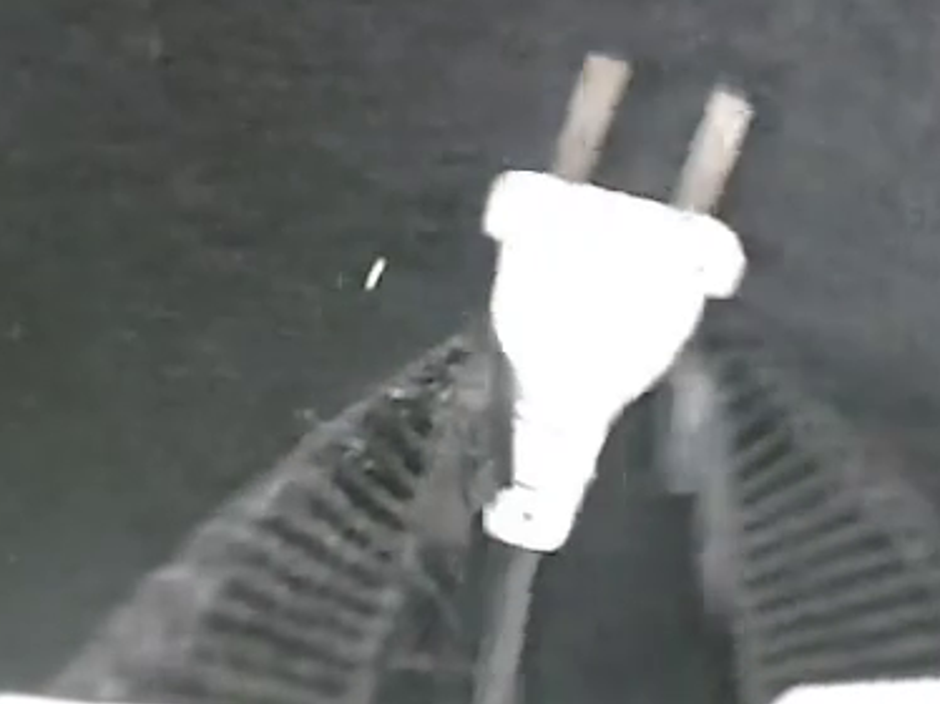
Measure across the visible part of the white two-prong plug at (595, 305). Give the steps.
Real size ≈ 2.1 cm
Edges: (491, 302), (702, 309)
Size in the image = √((702 - 491)² + (309 - 302)²) = 211 px
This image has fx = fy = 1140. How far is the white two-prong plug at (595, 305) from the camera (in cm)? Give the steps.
Distance = focal length × real size / size in the image = 1140 × 2.1 / 211 = 11.3 cm
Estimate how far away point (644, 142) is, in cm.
11.8
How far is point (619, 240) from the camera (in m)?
0.11
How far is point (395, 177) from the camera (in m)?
0.12
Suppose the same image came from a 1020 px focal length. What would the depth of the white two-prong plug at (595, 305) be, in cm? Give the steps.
Distance = focal length × real size / size in the image = 1020 × 2.1 / 211 = 10.2 cm
